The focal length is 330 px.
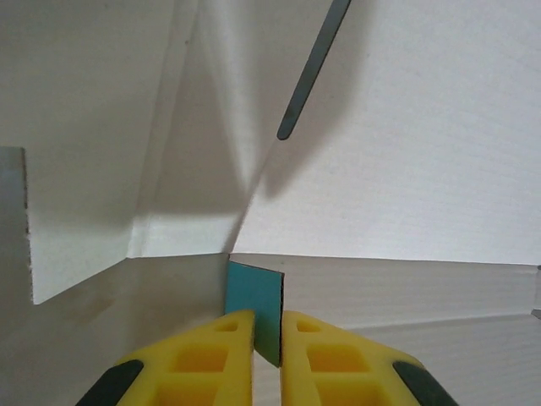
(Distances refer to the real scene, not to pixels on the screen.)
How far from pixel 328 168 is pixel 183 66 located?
61mm

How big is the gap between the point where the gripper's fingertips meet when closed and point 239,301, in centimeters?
1.2

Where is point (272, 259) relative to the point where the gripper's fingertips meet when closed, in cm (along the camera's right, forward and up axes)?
(0.2, 2.6, 1.5)

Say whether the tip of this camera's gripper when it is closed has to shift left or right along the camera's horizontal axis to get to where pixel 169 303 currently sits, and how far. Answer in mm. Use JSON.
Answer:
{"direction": "left", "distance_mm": 31}

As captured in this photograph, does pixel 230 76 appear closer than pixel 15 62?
No

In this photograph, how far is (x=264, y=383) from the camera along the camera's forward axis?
12.0 centimetres

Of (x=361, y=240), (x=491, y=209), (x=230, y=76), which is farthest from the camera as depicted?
(x=491, y=209)

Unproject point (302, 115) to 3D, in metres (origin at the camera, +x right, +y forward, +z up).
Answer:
(0.013, 0.117, 0.032)

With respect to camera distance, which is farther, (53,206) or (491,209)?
(491,209)

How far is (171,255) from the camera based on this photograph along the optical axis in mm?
104

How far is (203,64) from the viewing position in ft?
0.324

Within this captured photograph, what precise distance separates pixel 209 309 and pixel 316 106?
0.079 m

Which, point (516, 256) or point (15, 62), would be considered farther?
point (516, 256)

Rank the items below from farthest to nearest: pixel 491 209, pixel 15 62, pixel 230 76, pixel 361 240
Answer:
pixel 491 209 > pixel 361 240 > pixel 230 76 > pixel 15 62

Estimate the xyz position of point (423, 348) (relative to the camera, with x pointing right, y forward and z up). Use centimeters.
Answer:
(7.5, 15.6, -6.8)

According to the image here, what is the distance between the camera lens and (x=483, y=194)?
169mm

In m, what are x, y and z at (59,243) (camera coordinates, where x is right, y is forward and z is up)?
(-0.055, 0.088, -0.010)

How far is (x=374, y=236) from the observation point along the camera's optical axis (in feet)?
0.456

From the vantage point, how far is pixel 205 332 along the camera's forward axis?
76 mm

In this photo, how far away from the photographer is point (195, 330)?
78mm

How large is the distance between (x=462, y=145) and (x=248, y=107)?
0.367ft

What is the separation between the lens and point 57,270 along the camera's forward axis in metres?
0.090

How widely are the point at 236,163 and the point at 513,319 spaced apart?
0.188 metres

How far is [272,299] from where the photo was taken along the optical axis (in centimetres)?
8.7

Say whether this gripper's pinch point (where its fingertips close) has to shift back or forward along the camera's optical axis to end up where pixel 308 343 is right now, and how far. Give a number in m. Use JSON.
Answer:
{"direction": "back", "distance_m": 0.023}

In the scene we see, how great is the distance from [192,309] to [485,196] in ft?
0.509

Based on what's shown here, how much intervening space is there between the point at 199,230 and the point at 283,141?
0.042m
